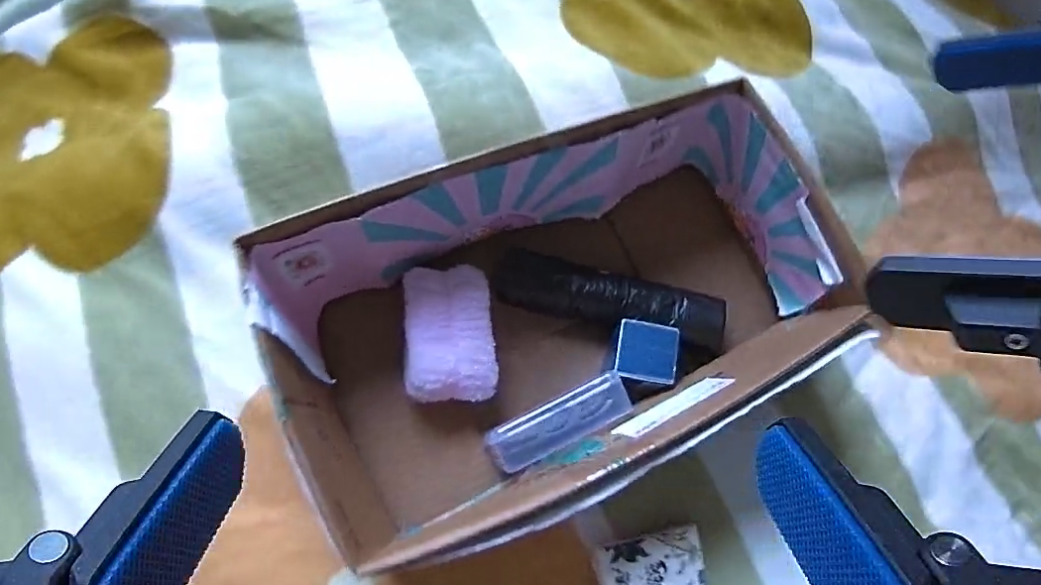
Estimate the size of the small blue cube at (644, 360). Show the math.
Real span: about 4.3 cm
Opposite edges: (642, 394), (647, 322)
Span in pixels = sqrt((647 - 642)^2 + (394 - 322)^2) = 72 px
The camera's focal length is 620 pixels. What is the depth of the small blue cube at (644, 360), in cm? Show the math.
Depth = focal length * real span / span in pixels = 620 * 4.3 / 72 = 37.0 cm
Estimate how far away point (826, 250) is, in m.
0.332
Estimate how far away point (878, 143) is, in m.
0.445
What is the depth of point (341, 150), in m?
0.397
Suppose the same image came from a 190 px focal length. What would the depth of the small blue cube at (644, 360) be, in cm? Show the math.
Depth = focal length * real span / span in pixels = 190 * 4.3 / 72 = 11.3 cm
